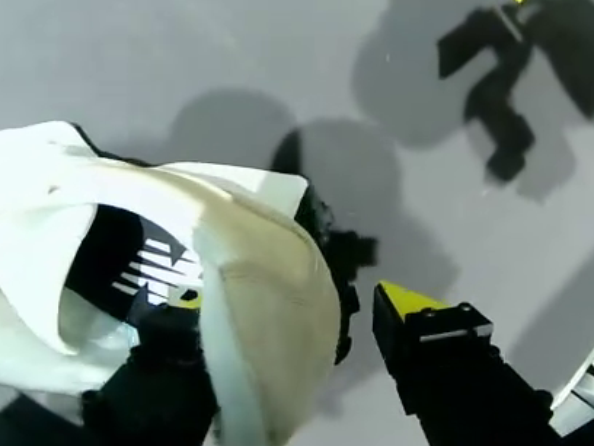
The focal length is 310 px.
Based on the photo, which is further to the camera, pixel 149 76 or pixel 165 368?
pixel 149 76

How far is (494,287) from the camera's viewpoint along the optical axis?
0.563 feet

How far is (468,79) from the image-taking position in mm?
150

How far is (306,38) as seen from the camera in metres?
0.147

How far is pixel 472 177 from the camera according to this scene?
15.9cm

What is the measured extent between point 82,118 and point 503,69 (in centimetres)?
27.5

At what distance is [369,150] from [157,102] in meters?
0.122

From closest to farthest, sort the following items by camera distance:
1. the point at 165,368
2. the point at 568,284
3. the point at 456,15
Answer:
the point at 165,368
the point at 456,15
the point at 568,284

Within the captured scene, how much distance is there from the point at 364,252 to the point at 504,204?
0.096 m

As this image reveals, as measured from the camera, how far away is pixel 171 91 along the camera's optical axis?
152 mm

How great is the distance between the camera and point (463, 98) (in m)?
0.152

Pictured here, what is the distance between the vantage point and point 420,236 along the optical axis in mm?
165

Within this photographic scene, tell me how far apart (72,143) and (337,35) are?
0.176 m

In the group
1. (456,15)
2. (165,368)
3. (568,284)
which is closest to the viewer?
(165,368)

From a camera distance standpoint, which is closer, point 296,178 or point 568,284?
point 296,178

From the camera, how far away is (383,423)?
189mm

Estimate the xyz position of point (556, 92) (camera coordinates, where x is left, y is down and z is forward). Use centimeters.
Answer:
(-18.8, -8.6, 14.9)

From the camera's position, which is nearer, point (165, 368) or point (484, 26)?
point (165, 368)

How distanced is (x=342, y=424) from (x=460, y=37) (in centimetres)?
27.4

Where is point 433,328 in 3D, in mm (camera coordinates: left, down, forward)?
(-36, 30, 76)

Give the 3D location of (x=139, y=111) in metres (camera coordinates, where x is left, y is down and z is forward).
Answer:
(0.093, -0.060, 0.154)

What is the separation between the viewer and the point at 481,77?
0.490ft
